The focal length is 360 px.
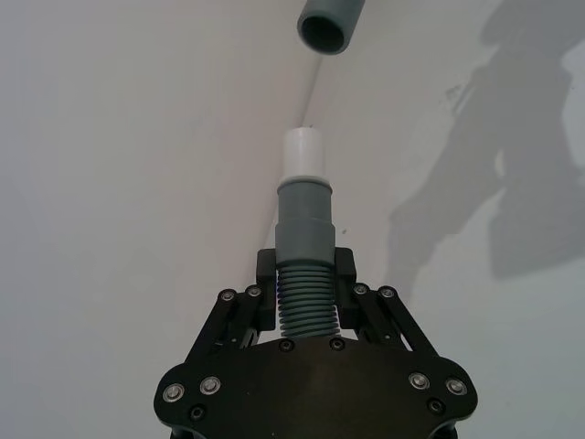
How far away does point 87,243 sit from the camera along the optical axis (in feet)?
1.376

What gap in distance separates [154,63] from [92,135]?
0.153m

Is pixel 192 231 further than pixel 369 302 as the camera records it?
Yes

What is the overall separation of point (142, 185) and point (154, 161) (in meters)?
0.038

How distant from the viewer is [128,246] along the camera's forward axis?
0.452 m

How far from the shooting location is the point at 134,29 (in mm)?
497

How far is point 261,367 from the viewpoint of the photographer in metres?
0.104

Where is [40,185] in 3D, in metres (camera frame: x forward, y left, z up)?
(0.391, 0.275, 0.039)

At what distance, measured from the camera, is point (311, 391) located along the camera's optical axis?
96 millimetres

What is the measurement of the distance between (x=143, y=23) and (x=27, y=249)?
0.343 meters

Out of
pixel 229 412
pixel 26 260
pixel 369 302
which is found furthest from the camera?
pixel 26 260

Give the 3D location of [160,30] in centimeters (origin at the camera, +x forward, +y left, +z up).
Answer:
(52.3, 19.2, 27.9)

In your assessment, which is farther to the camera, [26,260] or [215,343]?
[26,260]

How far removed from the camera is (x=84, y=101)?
0.437 metres

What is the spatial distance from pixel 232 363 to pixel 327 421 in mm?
32

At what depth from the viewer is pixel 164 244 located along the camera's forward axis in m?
0.483

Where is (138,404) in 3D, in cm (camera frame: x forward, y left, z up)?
(43.8, 18.8, -22.5)

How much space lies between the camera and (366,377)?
9.9 centimetres

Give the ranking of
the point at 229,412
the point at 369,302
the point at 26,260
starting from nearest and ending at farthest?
the point at 229,412 → the point at 369,302 → the point at 26,260

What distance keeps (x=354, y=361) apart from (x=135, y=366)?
42.2 centimetres

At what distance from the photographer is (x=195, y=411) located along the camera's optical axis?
0.093 metres

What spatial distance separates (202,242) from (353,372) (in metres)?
0.446

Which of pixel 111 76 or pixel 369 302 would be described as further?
pixel 111 76
